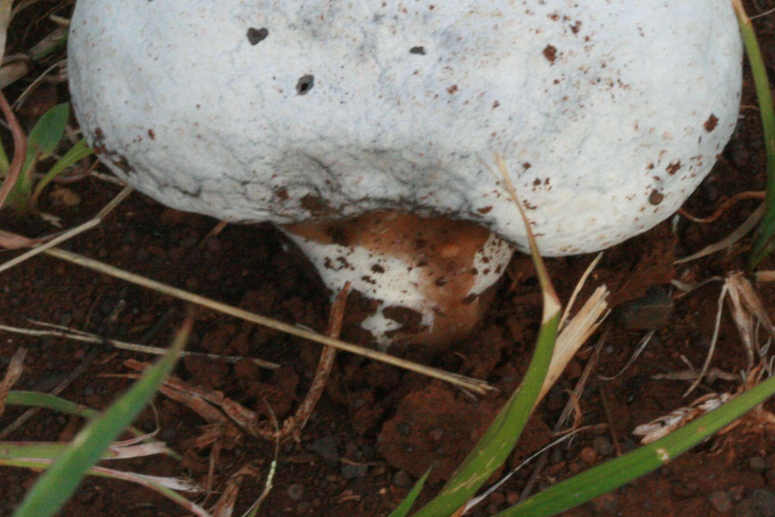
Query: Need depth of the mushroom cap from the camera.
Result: ~26.3cm
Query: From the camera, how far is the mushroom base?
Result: ~30.4cm
